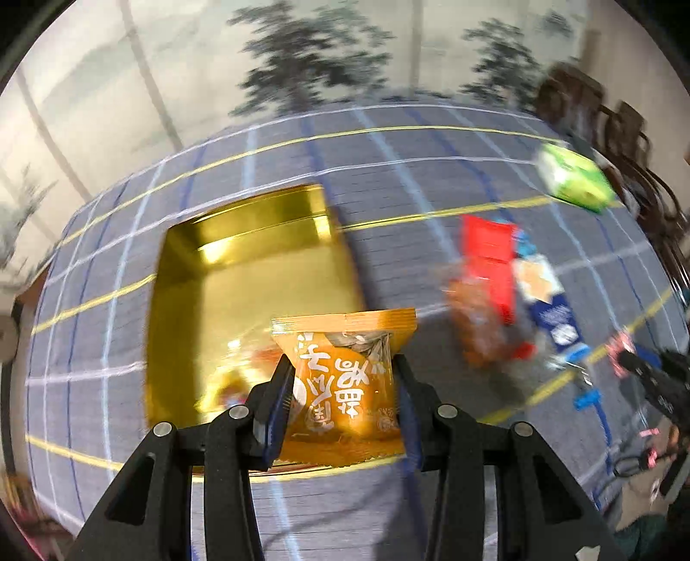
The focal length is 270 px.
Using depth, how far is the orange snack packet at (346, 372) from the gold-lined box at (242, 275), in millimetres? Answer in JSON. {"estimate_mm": 197}
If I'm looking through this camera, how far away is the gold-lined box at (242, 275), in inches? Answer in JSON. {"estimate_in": 10.0}
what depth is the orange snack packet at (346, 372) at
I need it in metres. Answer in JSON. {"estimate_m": 0.094}
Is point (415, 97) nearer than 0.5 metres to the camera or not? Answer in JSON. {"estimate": false}
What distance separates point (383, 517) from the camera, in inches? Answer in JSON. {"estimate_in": 5.6}
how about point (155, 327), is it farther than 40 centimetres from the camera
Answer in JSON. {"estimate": false}
